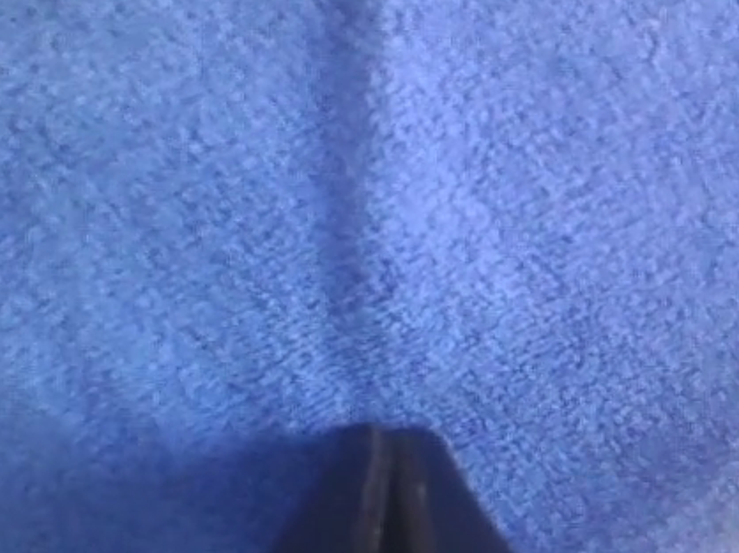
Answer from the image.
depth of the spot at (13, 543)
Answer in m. 0.109 m
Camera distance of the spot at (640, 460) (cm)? 12.2 cm
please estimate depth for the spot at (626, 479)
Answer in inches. 4.8 in
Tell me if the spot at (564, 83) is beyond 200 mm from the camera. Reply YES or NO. NO
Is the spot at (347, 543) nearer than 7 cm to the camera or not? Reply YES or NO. NO
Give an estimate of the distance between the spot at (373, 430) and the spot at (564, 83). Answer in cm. 5.0 cm
